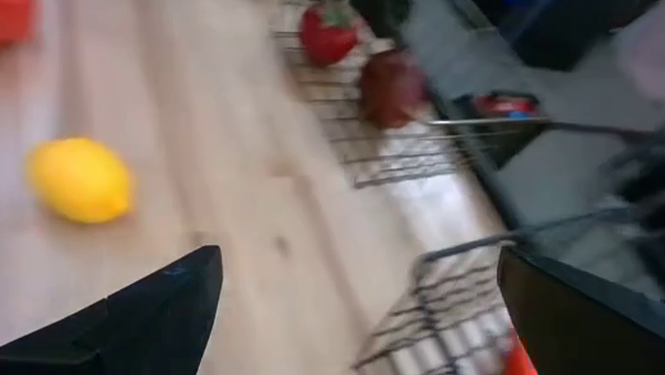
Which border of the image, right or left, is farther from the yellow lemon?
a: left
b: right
b: right
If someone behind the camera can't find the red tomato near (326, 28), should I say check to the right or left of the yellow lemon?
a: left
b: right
b: right
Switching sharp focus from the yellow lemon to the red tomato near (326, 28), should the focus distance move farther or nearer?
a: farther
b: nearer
a: farther
